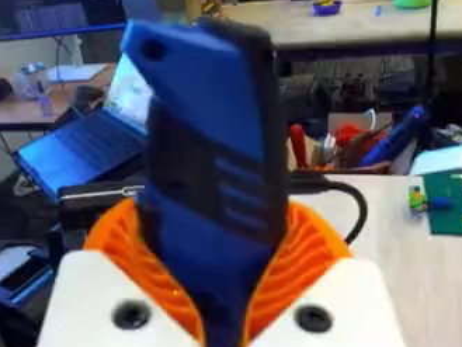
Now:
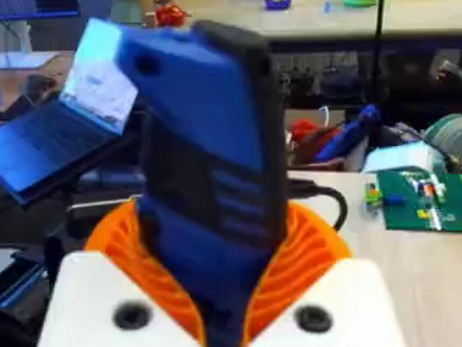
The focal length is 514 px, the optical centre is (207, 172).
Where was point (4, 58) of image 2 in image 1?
[56, 71]
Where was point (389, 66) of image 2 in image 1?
[447, 69]
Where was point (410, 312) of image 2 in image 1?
[454, 321]
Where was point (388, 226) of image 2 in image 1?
[433, 231]
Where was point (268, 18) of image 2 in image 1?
[317, 24]
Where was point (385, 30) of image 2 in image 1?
[439, 30]
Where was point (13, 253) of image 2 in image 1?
[29, 251]
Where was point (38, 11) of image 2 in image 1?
[88, 25]
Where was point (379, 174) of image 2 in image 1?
[426, 177]
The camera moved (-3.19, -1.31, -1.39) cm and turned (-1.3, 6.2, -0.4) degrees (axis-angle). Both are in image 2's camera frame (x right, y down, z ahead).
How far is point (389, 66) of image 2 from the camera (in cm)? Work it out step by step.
Match in image 1: (447, 69)
Lens distortion: small
Corrected for the turn = (447, 69) rotated by (1.3, -6.2, 0.4) degrees = (384, 63)
Parallax in x = 384 - 389 = -5 px, too small to triangulate
Depth ≈ 251.0 cm
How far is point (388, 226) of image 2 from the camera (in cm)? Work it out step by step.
Match in image 1: (433, 231)
Lens distortion: small
Corrected for the turn = (433, 231) rotated by (1.3, -6.2, 0.4) degrees = (369, 218)
Parallax in x = 369 - 388 = -19 px
Pixels from centre = 369 - 207 = 162 px
Depth = (focal length * move right - pixels from centre * move ahead) / parallax = (514 * (-3.19) - 162 * (-1.39)) / (-19) = (-1639.66 - (-225.18)) / (-19) = -1414.48 / (-19) = 74.4 cm
